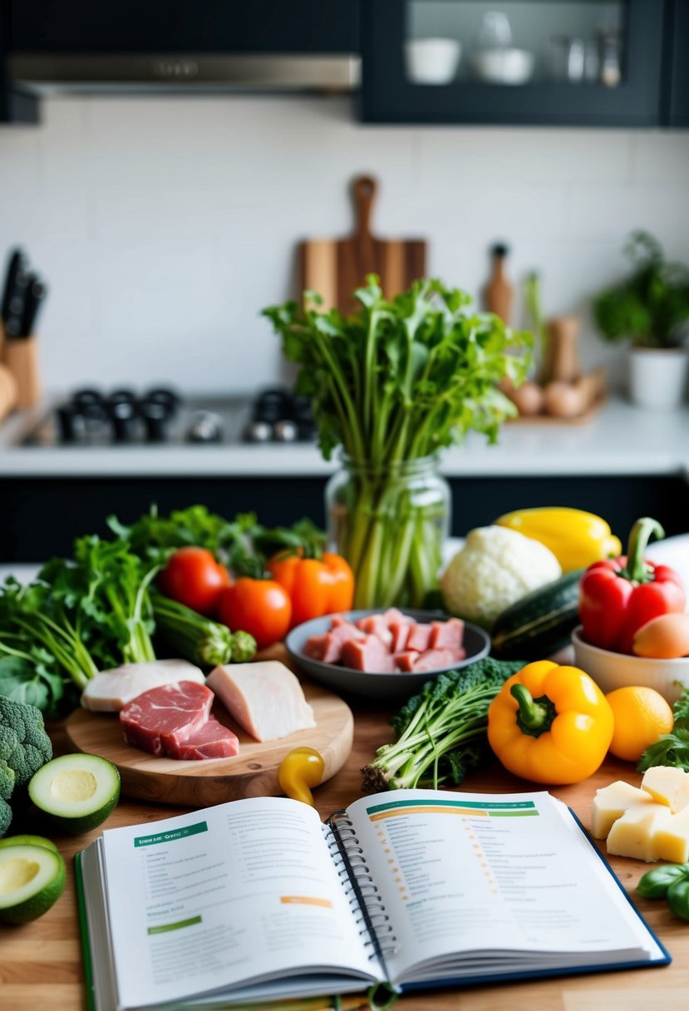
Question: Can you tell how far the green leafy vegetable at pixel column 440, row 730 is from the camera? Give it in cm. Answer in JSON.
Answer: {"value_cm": 125.6}

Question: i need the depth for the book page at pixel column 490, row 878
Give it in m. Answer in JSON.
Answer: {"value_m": 1.096}

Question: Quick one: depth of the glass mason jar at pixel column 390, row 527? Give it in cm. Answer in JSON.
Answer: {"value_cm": 152.4}

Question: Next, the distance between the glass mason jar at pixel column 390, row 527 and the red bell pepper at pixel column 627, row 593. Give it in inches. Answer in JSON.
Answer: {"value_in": 10.6}

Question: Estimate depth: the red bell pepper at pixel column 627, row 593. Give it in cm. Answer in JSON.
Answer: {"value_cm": 132.5}

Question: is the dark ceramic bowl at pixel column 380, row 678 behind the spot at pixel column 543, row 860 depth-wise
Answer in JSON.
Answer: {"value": true}

